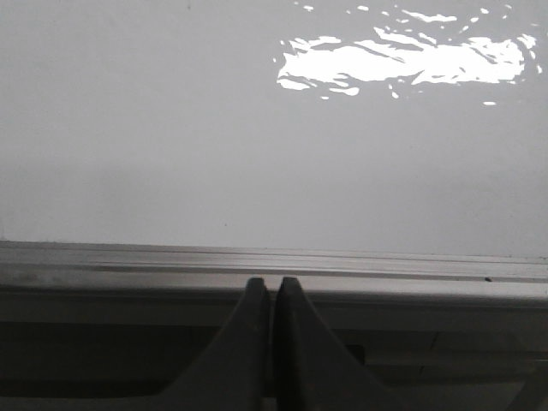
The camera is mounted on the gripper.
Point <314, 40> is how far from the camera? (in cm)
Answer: 19.9 centimeters.
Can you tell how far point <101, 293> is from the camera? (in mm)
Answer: 173 millimeters.
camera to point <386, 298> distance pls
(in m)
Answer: 0.179 meters.
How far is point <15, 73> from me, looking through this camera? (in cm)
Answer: 18.9 centimeters.
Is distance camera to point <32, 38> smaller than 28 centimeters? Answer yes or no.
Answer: Yes.
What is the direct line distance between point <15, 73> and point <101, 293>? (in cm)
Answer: 10.5 centimeters.
